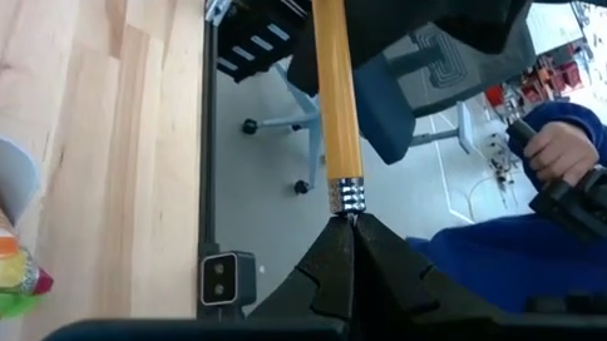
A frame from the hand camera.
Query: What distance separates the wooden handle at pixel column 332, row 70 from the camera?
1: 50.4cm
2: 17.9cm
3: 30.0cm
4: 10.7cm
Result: 4
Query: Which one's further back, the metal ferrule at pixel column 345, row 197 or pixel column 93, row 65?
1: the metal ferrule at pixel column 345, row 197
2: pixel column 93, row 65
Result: 2
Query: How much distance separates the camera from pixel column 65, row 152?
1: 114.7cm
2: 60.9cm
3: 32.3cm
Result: 3
